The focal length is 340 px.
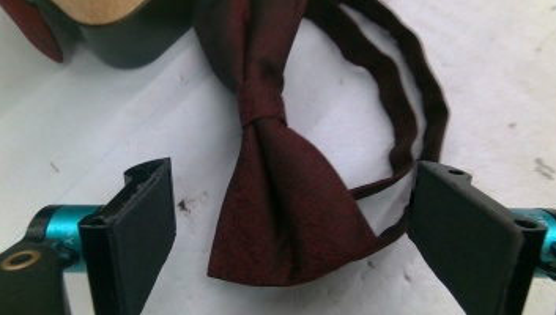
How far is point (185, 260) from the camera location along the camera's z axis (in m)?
0.12

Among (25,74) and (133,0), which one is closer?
(133,0)

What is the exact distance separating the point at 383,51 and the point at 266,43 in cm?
5.0

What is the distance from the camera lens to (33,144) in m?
0.14

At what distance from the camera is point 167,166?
0.10 metres

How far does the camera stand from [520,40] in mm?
163

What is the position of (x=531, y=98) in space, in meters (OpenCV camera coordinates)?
(0.109, -0.025, 0.154)

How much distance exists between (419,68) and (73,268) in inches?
5.47

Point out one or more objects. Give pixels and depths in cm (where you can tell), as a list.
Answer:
- burgundy bow tie (271, 180)
- neck strap (397, 93): 14.0 cm

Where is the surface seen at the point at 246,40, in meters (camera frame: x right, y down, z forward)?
(-0.012, -0.044, 0.129)

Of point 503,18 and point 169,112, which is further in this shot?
point 503,18

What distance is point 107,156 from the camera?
0.14 metres

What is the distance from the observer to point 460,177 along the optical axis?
88mm

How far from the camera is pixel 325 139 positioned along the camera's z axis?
5.62 inches

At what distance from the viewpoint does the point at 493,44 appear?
0.16 meters

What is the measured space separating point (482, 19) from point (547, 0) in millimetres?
34

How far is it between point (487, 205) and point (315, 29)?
11.5cm

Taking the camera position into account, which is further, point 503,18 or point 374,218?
point 503,18
